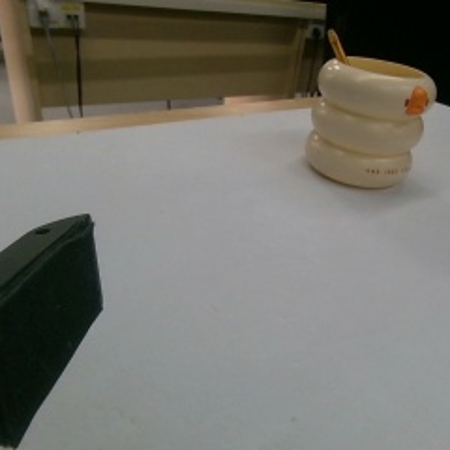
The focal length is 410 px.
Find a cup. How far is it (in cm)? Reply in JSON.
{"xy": [370, 120], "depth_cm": 33.9}
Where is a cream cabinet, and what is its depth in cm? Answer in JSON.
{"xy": [169, 51], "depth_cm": 158.7}
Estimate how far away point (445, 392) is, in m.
0.193
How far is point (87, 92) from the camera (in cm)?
151.0
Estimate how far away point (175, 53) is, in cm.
160.4
